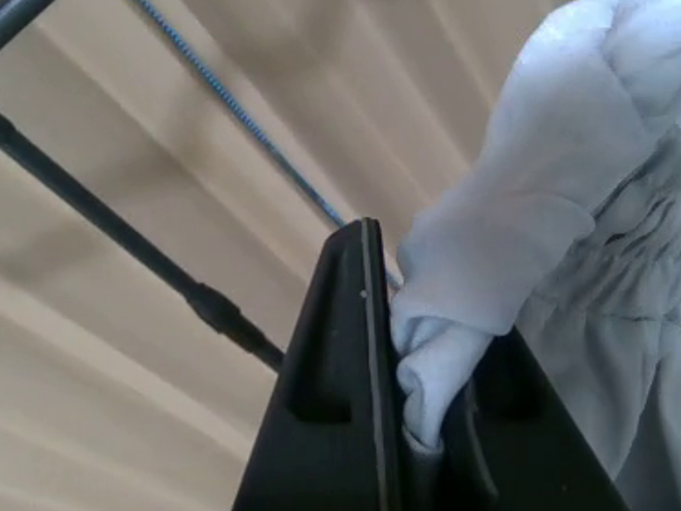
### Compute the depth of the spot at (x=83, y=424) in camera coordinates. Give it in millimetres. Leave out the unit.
999

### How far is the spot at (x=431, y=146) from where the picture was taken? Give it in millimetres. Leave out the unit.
813

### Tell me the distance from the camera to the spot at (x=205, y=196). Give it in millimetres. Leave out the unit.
820

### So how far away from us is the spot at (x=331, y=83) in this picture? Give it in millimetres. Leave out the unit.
752

